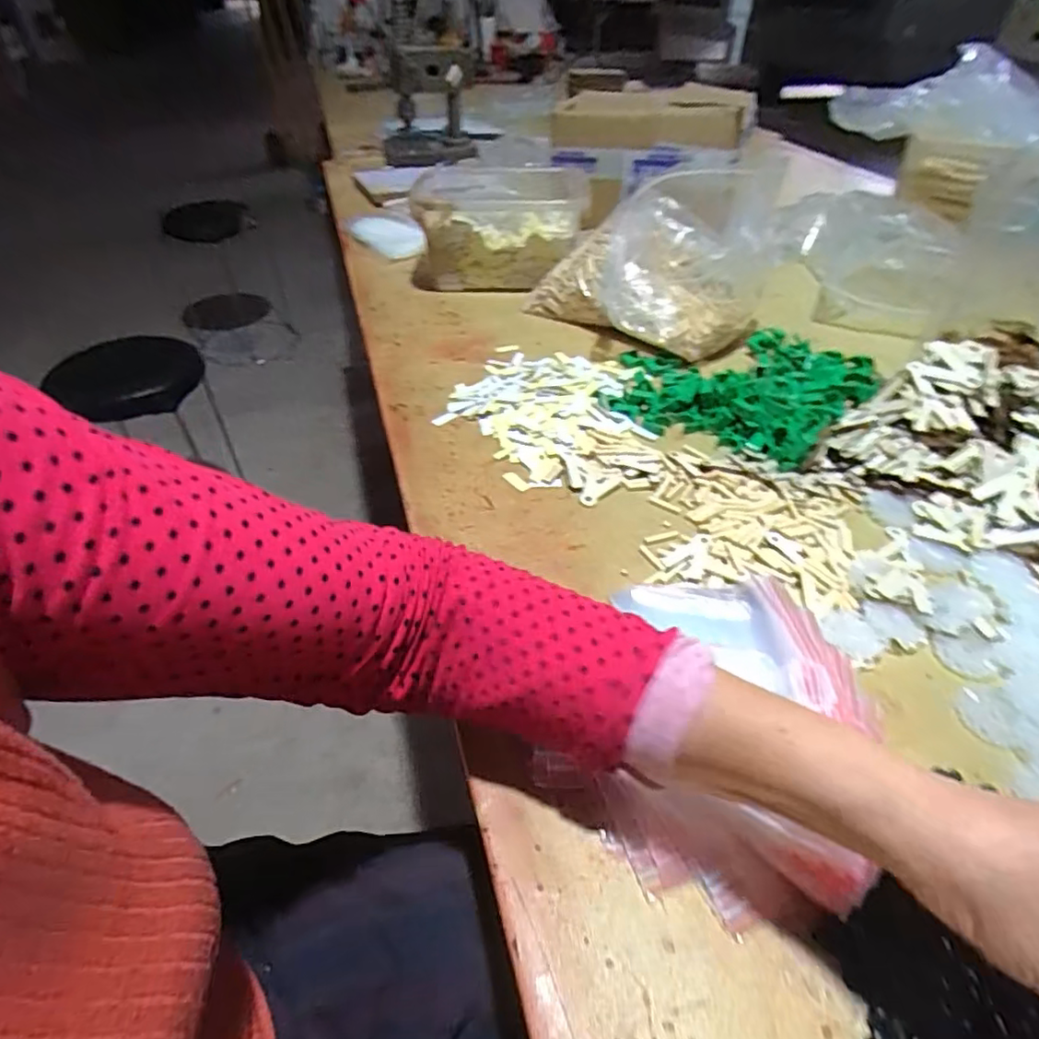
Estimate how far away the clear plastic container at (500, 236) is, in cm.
82.9
